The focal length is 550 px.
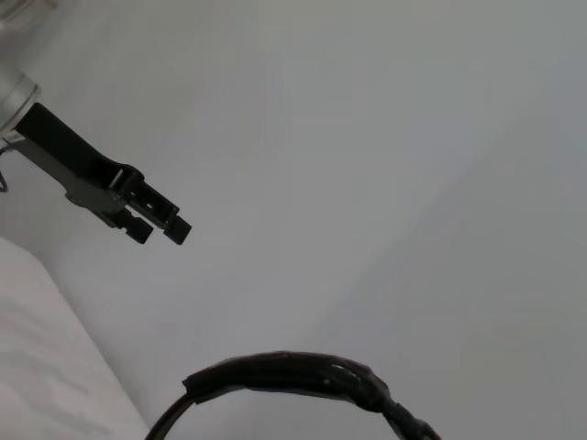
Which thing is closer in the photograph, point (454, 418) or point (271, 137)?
point (454, 418)

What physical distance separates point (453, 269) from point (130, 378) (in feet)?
1.222

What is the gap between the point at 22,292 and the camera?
65.2 cm

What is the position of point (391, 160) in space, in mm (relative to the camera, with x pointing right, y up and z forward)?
(92, 61, 559)

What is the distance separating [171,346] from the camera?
0.607 metres

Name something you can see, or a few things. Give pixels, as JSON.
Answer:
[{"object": "handle", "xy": [303, 376]}]

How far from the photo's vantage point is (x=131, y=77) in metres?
0.859

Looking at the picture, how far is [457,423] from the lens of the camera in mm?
428

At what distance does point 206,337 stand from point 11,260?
30.7 cm

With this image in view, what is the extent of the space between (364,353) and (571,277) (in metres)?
0.179

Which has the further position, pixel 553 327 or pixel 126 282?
pixel 126 282

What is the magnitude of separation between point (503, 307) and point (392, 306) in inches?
3.74

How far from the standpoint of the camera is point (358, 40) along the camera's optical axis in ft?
2.123

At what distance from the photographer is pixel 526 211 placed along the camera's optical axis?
0.470 m

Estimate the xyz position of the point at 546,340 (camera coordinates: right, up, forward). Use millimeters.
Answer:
(185, -90, 422)

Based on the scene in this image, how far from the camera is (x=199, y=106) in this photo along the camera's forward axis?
749 mm

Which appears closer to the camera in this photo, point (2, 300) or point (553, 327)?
point (553, 327)

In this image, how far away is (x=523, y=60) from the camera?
52.8 cm
